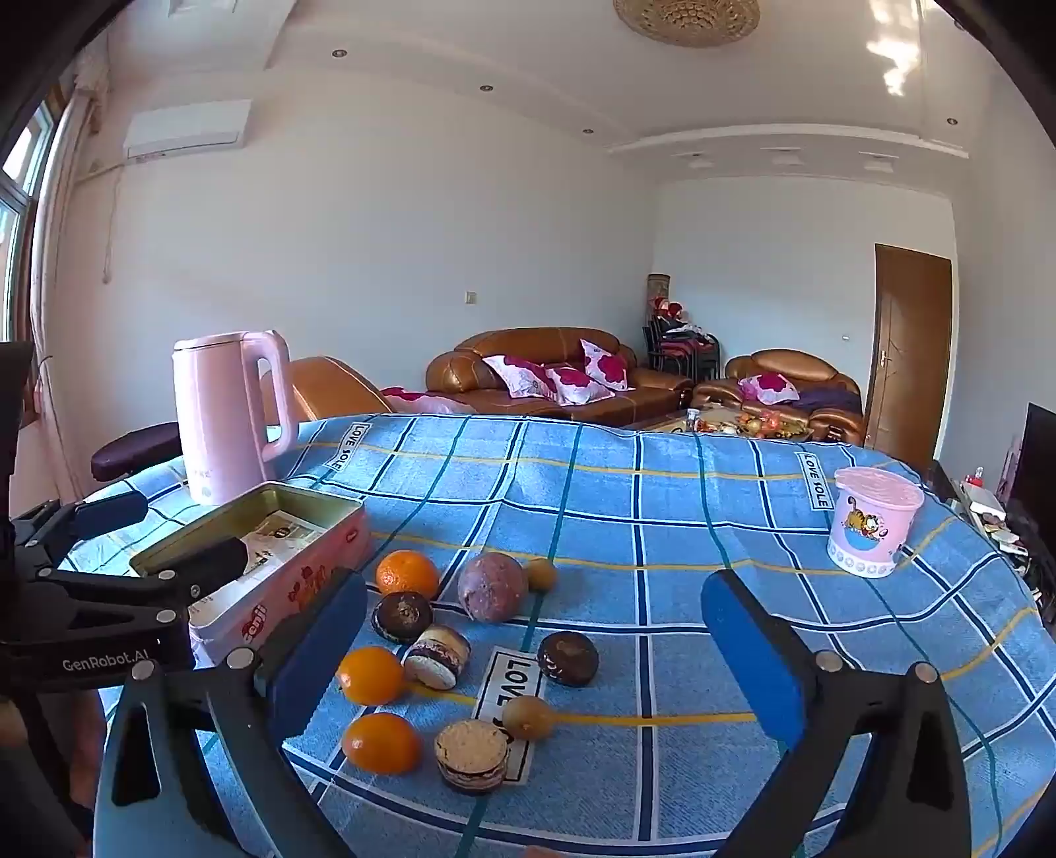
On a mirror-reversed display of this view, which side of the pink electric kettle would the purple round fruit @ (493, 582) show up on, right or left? Left.
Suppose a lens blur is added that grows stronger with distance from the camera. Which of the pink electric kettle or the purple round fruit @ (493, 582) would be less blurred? The purple round fruit.
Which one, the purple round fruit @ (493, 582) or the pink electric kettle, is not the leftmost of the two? The purple round fruit.
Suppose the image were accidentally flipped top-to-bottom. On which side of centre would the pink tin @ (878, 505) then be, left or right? Right.
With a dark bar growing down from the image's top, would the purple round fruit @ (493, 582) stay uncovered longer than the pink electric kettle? Yes.
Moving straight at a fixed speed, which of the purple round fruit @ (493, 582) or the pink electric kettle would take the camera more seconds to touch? The pink electric kettle.
